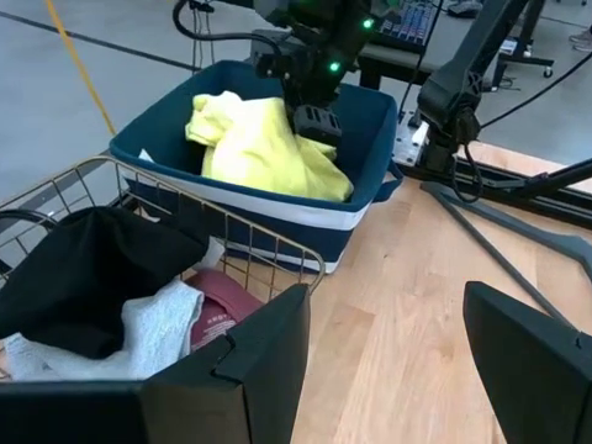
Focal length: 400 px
Aligning the TCP with the black cloth at <73, 278> requires a shift to the left.
The lateral correction needed for the dark blue bin at <258, 212> is to the left.
The camera is separated from the black cloth at <73, 278> by 0.299m.
Looking down the gripper's axis, the fingertips are behind the dark blue bin at <258, 212> by 0.290m.
